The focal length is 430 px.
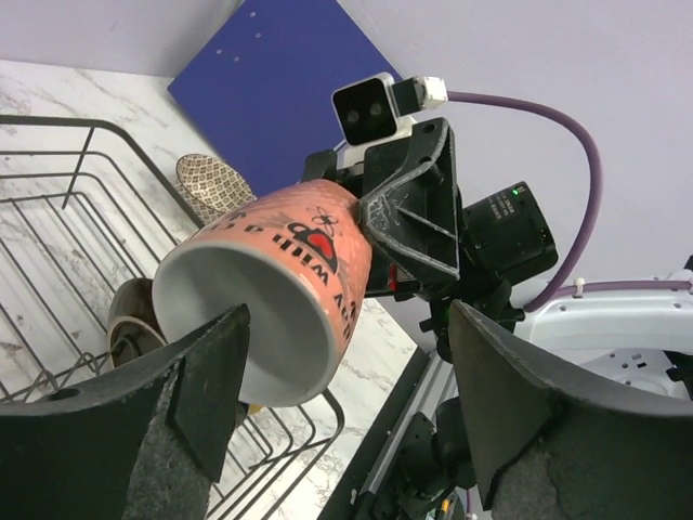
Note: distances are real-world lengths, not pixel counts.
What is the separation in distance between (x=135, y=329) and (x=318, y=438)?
274mm

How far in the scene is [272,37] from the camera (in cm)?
69.1

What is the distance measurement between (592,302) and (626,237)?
40.8cm

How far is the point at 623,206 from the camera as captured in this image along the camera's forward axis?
26.19 inches

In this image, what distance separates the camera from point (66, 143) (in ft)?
1.790

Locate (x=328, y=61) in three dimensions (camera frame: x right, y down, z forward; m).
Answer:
(-0.039, -0.323, 0.680)

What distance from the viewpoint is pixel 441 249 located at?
0.740 ft

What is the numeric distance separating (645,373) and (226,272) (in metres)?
0.435

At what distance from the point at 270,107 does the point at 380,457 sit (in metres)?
0.567

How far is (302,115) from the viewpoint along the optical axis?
702mm

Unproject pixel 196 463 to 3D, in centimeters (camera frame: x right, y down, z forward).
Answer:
(-3.7, 4.8, 10.0)

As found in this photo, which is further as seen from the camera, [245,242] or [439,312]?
[439,312]

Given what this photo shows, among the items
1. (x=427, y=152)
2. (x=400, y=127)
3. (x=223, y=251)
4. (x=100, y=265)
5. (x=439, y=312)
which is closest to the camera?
(x=223, y=251)

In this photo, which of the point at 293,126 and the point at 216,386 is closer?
the point at 216,386

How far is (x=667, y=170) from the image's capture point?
63.0 cm

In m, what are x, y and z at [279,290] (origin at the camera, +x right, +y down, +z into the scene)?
(-0.024, 0.010, 0.142)

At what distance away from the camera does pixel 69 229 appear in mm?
471

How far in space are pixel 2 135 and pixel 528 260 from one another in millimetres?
586

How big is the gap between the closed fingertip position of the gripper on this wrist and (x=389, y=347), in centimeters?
59.0

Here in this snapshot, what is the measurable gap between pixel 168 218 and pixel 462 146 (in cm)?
47.6

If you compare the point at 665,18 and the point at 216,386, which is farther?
the point at 665,18

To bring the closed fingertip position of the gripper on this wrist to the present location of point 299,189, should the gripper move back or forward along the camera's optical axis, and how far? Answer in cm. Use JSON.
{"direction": "forward", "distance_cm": 2.2}

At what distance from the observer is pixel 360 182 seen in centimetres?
29.1

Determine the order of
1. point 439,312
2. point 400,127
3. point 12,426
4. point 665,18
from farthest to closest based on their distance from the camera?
point 665,18 > point 439,312 > point 400,127 > point 12,426

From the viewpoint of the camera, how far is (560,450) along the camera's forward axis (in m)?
0.069

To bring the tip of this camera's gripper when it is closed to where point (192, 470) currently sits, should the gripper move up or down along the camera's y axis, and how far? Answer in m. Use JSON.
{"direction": "down", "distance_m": 0.030}

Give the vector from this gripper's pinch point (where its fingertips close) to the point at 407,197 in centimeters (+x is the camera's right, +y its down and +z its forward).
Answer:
(3.0, -5.1, 6.6)
